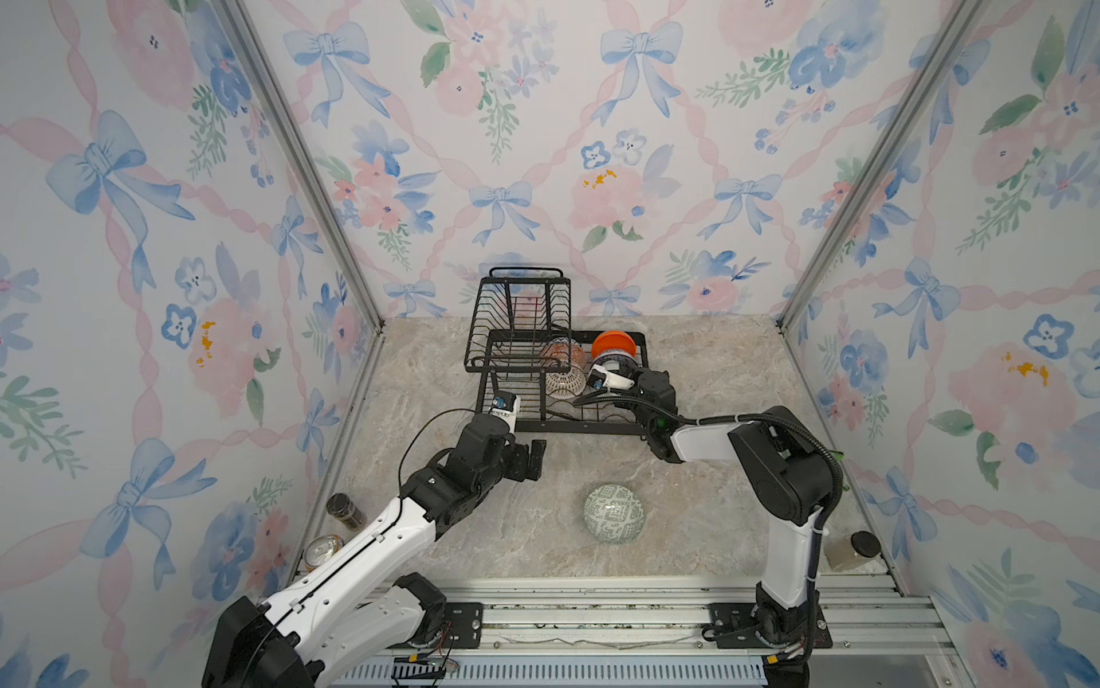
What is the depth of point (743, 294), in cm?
120.2
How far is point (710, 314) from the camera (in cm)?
126.2
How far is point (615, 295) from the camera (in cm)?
120.8
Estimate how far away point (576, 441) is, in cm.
99.3
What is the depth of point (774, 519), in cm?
55.1
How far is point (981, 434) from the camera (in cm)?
69.0
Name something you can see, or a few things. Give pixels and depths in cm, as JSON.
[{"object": "orange bowl", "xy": [610, 340], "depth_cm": 107.3}, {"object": "black-lidded jar", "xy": [847, 552], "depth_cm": 76.3}, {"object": "green patterned bowl", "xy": [614, 514], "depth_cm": 87.3}]
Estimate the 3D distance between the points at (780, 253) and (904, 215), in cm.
27.3
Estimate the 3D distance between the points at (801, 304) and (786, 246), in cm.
19.2
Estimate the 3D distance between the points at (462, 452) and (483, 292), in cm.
46.9
